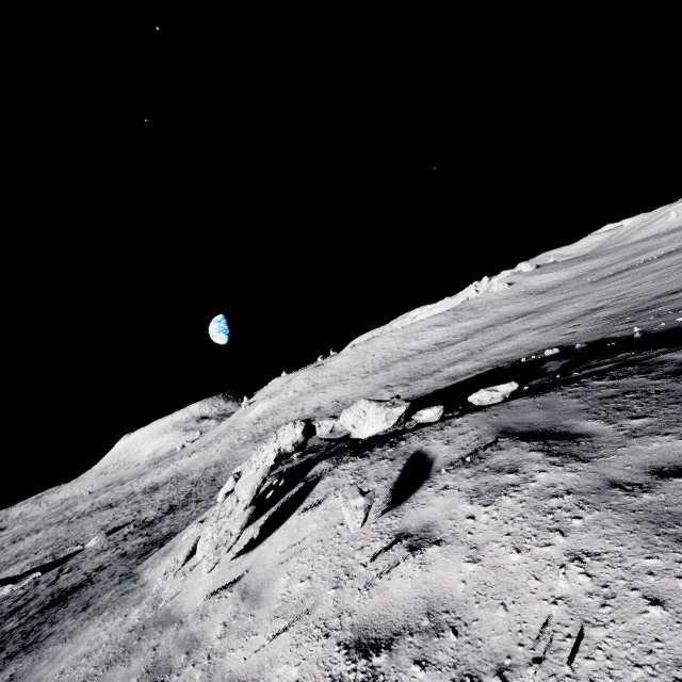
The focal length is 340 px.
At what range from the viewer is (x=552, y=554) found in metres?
2.51

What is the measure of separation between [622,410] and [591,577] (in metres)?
2.53

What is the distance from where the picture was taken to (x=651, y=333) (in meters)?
17.3

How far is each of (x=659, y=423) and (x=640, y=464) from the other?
806 mm

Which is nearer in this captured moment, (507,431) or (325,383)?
(507,431)

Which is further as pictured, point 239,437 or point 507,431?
point 239,437

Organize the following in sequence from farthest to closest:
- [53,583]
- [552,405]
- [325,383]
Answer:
[325,383]
[53,583]
[552,405]

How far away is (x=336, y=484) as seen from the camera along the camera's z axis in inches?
236

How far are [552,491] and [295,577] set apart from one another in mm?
3024

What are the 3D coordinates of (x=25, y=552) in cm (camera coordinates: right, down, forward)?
(-4607, 3084, 4972)

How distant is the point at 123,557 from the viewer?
15.1 metres

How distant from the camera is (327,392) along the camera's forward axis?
205ft

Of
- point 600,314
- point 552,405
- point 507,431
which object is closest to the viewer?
point 507,431

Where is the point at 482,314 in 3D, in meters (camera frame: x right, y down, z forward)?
(28.44, -5.26, 68.69)

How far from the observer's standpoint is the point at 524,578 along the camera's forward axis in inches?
96.9

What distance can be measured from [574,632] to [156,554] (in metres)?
10.8

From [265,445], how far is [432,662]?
18.2 feet

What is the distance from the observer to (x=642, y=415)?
3734 mm

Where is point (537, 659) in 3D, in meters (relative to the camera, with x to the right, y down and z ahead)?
(1.13, 1.83, 1.97)

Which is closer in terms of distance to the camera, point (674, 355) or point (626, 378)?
point (626, 378)

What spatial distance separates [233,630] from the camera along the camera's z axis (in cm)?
380

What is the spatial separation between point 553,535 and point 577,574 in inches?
15.1

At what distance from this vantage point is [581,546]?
2.45 metres
